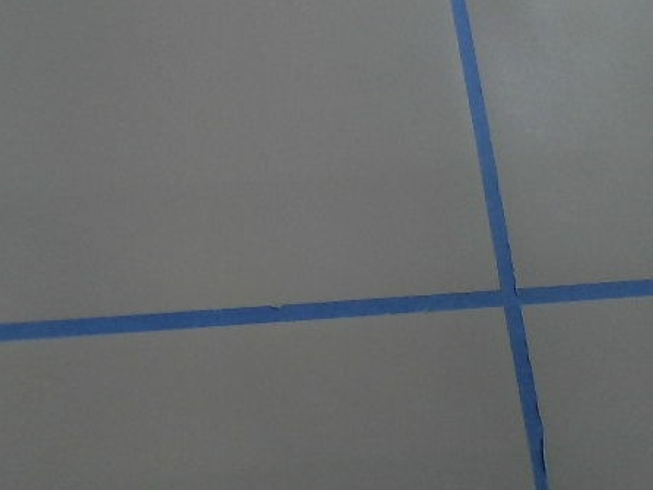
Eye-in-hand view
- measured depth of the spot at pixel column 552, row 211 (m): 0.409
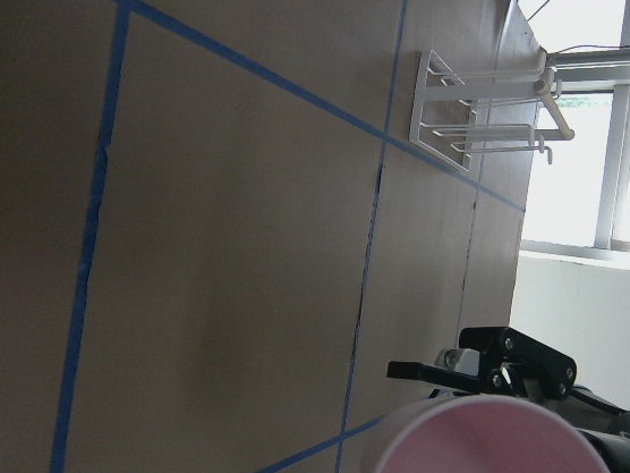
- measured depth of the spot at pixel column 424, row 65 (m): 0.743
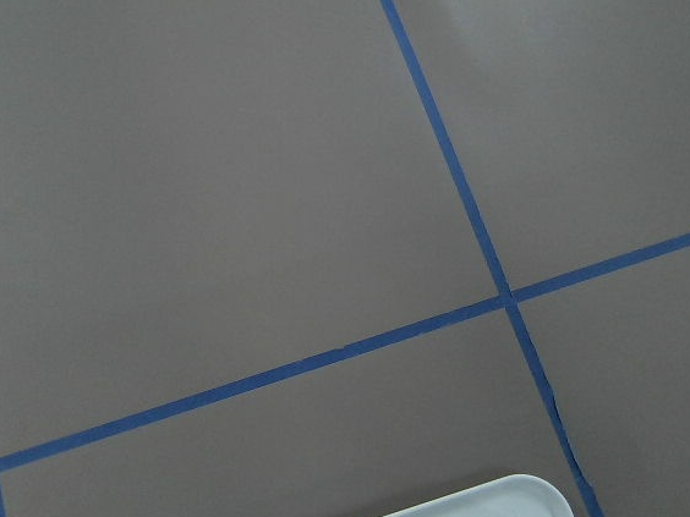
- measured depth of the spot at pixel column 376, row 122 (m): 0.477
